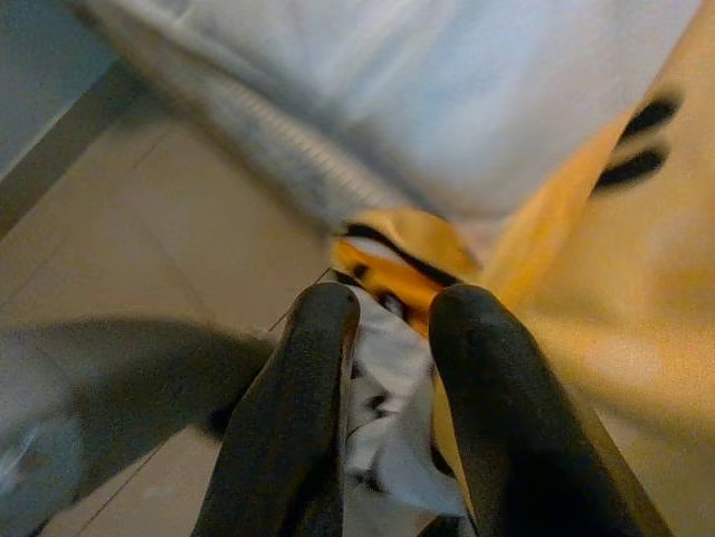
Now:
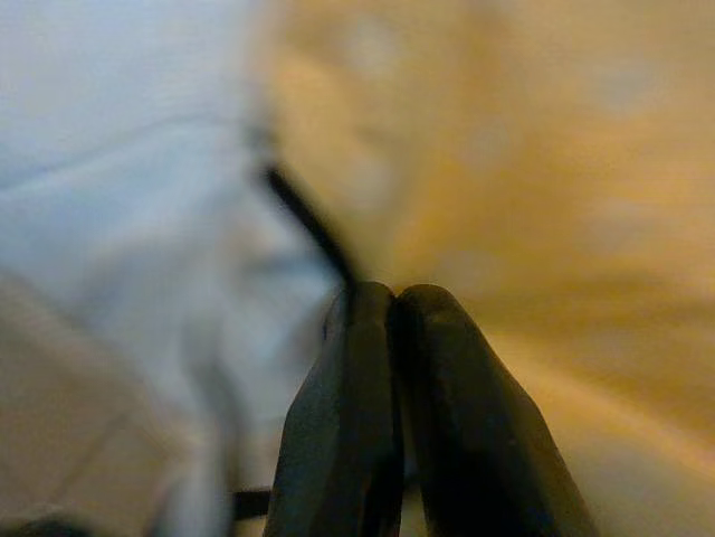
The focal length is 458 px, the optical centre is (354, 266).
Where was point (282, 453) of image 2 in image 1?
on the gripper
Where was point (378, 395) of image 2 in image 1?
on the gripper
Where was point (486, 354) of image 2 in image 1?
on the gripper
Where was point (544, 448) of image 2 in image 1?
on the gripper
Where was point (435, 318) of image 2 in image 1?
on the gripper
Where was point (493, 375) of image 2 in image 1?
on the gripper
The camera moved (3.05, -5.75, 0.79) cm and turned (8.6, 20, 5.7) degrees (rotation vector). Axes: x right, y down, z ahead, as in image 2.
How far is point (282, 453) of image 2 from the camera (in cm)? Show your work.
Match in image 1: it moves with the camera, so can't triangulate
Depth ≈ 6.2 cm
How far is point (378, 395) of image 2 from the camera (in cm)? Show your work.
Match in image 1: it moves with the camera, so can't triangulate
Depth ≈ 6.1 cm
